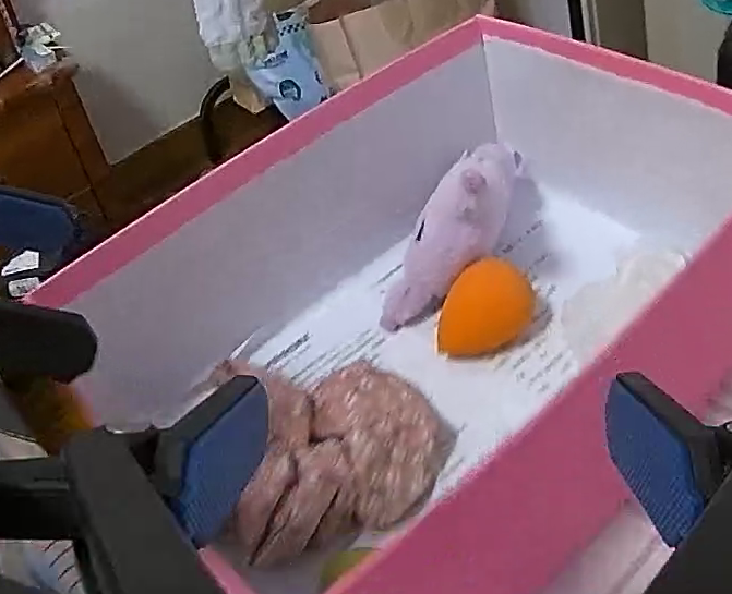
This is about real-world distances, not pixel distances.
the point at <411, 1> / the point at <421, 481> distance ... 106.7 centimetres
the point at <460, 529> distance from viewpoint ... 23.4 centimetres
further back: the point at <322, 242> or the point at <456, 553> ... the point at <322, 242>
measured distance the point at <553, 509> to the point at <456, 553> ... 5.0 centimetres
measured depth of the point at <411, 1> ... 125.4 centimetres
